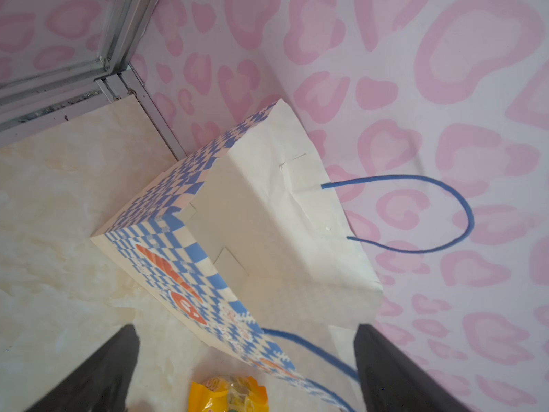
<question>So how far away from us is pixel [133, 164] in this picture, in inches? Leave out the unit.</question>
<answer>14.1</answer>
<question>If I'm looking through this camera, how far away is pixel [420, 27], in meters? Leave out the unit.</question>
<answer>0.211</answer>
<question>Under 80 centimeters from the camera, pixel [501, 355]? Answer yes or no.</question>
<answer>Yes.</answer>
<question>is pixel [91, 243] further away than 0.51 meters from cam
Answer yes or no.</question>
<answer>No.</answer>
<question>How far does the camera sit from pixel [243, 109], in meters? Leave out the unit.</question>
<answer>0.332</answer>
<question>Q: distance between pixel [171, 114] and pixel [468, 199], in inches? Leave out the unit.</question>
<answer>17.6</answer>
